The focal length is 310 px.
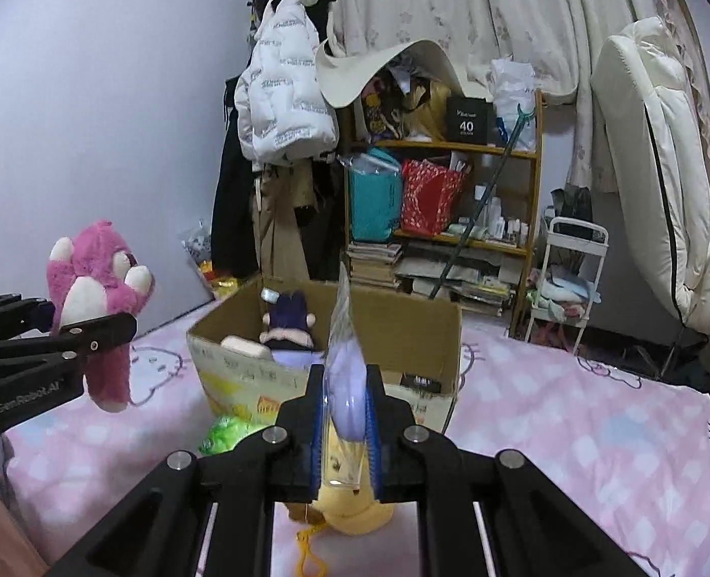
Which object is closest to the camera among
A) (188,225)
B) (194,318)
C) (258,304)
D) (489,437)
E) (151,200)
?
(489,437)

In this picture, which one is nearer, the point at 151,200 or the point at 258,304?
the point at 258,304

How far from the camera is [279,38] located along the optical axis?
79.6 cm

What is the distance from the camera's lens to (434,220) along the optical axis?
3.417 ft

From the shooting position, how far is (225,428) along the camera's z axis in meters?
0.27

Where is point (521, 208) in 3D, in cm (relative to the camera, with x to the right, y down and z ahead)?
(65.4, -31.4, 107.4)

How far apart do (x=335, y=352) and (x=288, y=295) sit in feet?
0.88

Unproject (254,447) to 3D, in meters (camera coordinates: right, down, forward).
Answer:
(-0.026, 0.042, 0.072)

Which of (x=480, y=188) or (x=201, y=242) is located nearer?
(x=480, y=188)

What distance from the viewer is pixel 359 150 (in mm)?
1060

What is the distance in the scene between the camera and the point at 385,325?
0.35 m

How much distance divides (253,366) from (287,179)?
1.04 m

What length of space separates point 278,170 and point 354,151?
0.29 m

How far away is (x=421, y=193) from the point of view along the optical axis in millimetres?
1022

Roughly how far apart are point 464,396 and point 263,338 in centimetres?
25.3

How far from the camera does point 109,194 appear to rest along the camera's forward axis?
2.774 feet

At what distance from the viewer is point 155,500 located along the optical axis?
0.05 metres

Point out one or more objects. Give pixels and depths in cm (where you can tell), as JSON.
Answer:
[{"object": "leaning white mattress", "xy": [649, 160]}, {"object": "green plush", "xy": [228, 431], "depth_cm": 26.2}, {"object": "pink bear", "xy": [92, 292], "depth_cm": 13.2}, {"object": "dark purple plush", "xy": [289, 322], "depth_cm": 35.4}, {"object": "open cardboard box", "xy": [406, 335], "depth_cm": 35.1}, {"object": "white cart", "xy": [567, 281], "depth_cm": 83.5}]
